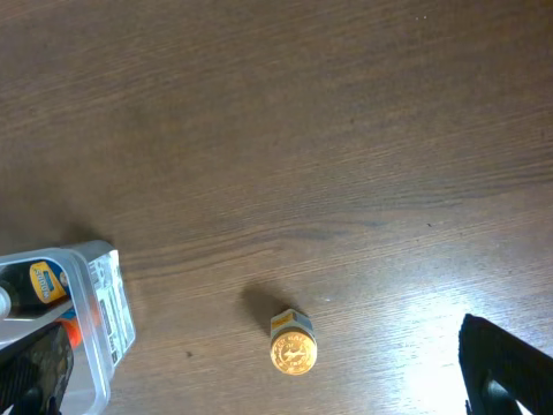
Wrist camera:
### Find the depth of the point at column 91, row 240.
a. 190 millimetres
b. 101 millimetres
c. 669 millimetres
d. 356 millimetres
d

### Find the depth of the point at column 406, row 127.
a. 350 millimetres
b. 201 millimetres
a

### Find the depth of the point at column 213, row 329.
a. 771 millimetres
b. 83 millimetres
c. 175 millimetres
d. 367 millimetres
d

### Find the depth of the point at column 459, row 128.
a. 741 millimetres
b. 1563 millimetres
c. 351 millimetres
c

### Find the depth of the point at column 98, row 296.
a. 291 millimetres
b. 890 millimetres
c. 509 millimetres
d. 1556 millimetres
a

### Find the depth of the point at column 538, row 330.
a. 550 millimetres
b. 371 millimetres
b

